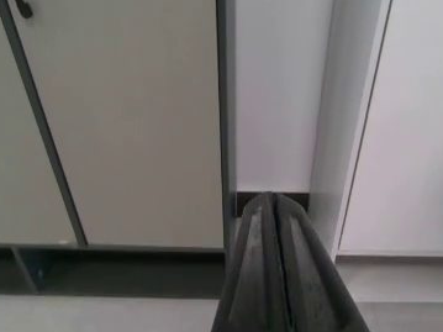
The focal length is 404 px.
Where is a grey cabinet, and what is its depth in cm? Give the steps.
Position in the image: (94, 121)
Edges: (49, 125), (219, 120)
Size in the image = √((219 - 49)² + (125 - 120)²) = 170 px
Physical size ≈ 19.9 cm
Depth = focal length × physical size / size in the image = 404 × 19.9 / 170 = 47.3 cm
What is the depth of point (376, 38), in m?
0.398
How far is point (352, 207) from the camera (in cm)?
53.4
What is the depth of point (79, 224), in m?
0.560
